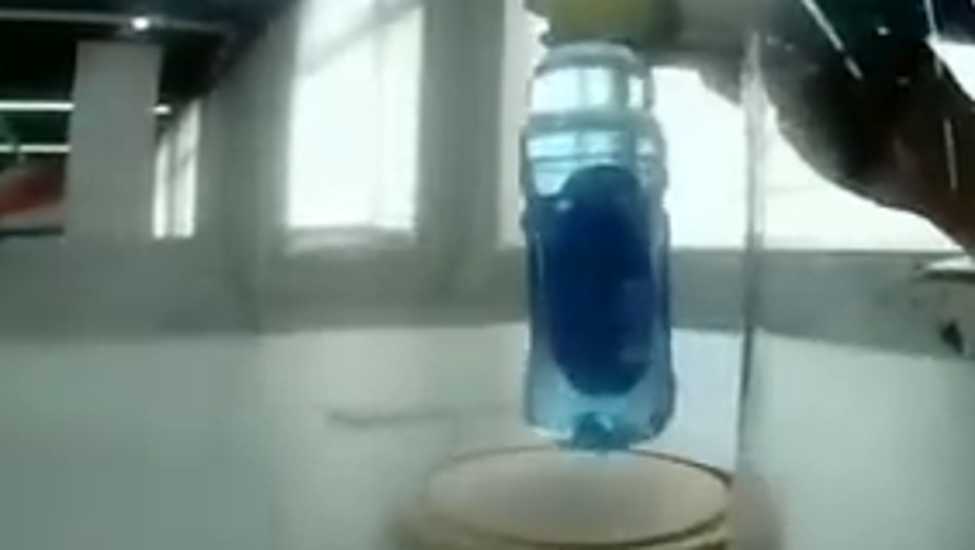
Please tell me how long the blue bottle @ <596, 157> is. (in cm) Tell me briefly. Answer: Measured along its longest side, the blue bottle @ <596, 157> is about 17.7 cm.
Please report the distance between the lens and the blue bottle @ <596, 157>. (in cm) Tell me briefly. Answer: The depth of the blue bottle @ <596, 157> is 30.0 cm.
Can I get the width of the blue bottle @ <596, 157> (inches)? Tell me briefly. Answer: The breadth of the blue bottle @ <596, 157> is about 2.4 in.
